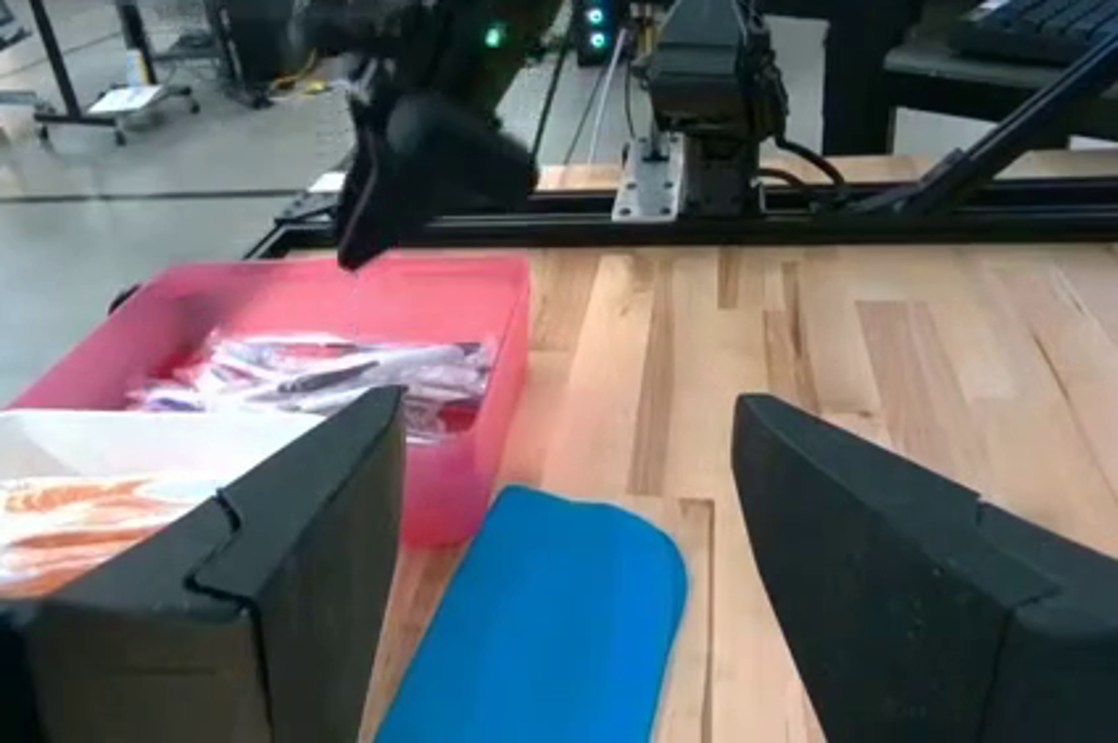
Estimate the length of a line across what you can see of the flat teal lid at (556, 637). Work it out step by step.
Actual size: about 9.9 cm
Opposite edges: (439, 608), (666, 666)
Apparent size = sqrt((666 - 439)^2 + (666 - 608)^2) = 234 px
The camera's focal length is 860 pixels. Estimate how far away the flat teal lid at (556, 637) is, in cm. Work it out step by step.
Depth = focal length * actual size / apparent size = 860 * 9.9 / 234 = 36.4 cm
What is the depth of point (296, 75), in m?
4.67
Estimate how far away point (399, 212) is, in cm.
41.2
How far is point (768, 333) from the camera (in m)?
0.54
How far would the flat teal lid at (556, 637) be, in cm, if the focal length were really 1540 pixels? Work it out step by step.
Depth = focal length * actual size / apparent size = 1540 * 9.9 / 234 = 65.2 cm
